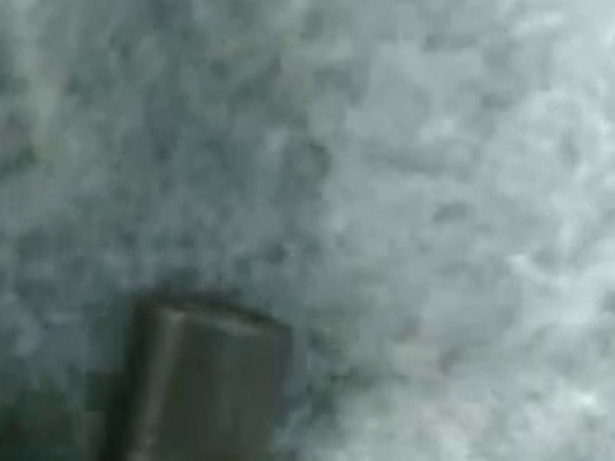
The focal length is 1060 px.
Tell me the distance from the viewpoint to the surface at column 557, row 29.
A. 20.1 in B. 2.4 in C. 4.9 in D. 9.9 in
C

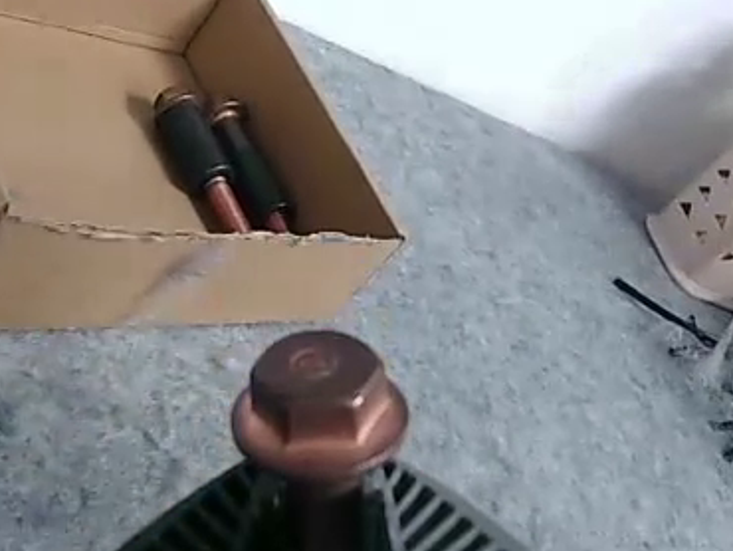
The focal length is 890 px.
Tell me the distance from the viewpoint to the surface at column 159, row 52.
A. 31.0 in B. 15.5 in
B

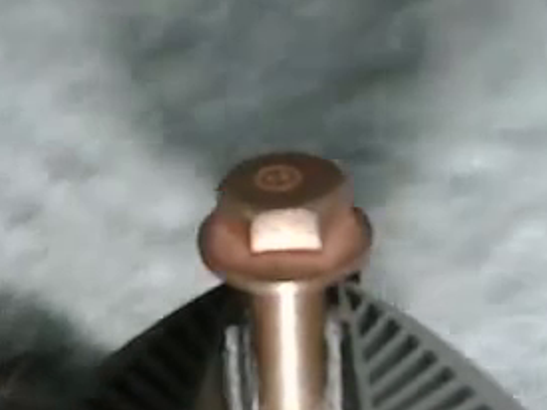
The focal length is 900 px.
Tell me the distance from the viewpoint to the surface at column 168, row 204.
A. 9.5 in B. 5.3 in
B

